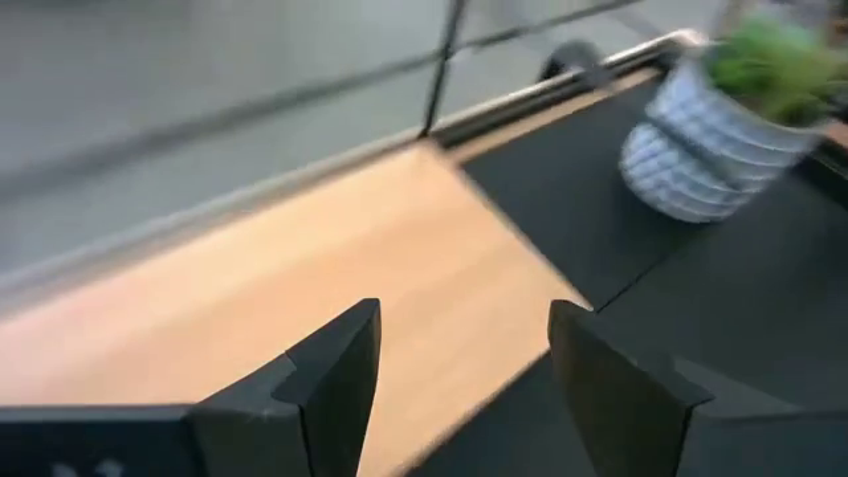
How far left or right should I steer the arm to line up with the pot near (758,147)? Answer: My estimate is 260 millimetres to the right.
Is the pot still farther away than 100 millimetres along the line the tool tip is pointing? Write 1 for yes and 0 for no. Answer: 1
